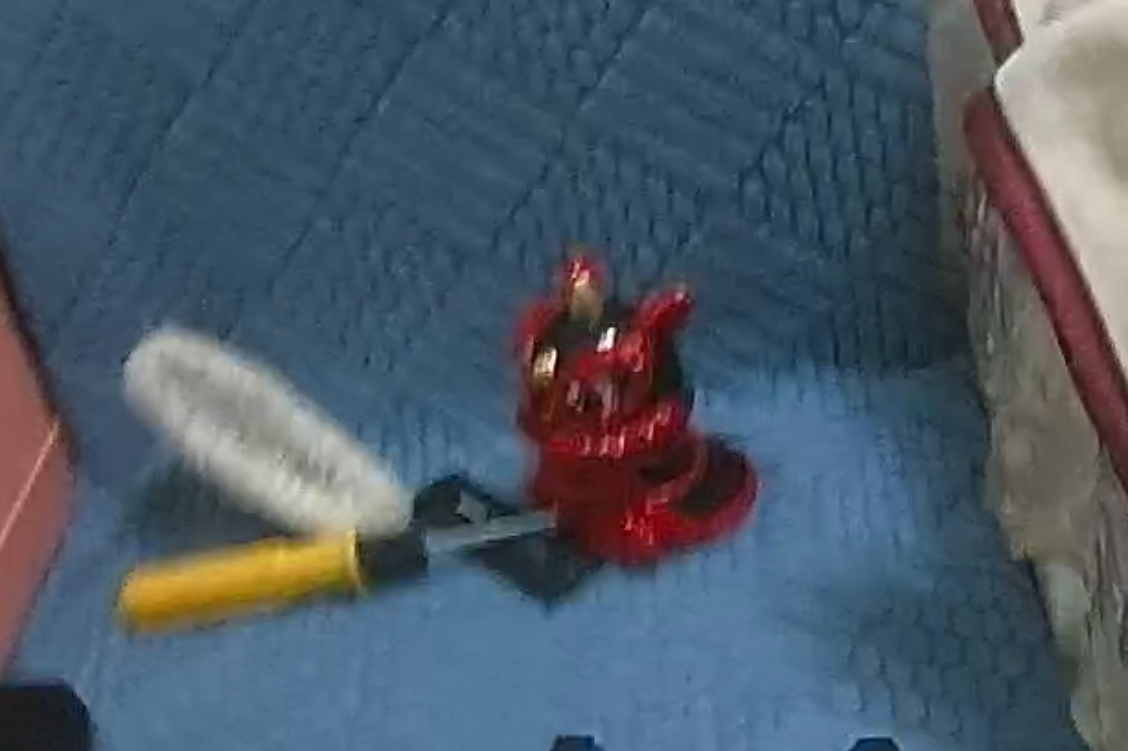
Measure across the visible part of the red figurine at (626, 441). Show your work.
Actual span ≈ 9.9 cm
Edges: (563, 265), (667, 554)
Span in the image = √((667 - 563)² + (554 - 265)²) = 307 px
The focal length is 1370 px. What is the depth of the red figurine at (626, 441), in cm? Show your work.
Distance from the camera = focal length × actual span / span in the image = 1370 × 9.9 / 307 = 44.2 cm
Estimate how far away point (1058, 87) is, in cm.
30.8
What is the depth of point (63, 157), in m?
0.462
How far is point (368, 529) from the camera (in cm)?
46.1
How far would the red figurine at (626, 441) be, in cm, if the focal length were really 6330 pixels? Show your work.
Distance from the camera = focal length × actual span / span in the image = 6330 × 9.9 / 307 = 204.1 cm
